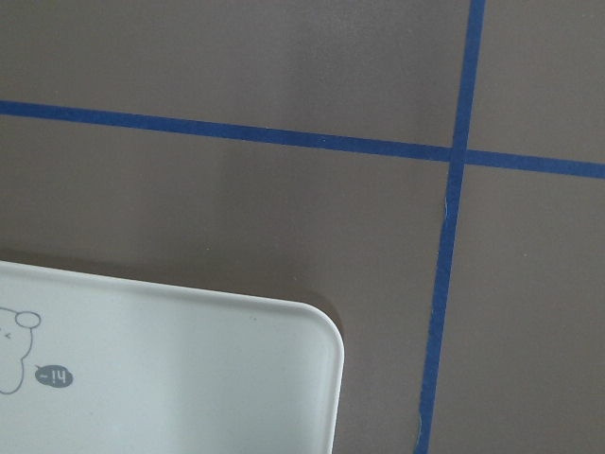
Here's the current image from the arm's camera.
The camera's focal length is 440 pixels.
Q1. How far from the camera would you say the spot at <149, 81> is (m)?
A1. Looks like 0.310 meters.

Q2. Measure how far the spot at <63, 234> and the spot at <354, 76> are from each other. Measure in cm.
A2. I get 23.7 centimeters.

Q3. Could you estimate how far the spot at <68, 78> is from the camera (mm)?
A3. 313 millimeters.

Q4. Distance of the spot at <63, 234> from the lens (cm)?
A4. It's 31.6 centimeters away.

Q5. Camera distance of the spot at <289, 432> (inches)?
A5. About 12.2 inches.

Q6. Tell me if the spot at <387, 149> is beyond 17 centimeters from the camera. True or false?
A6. true

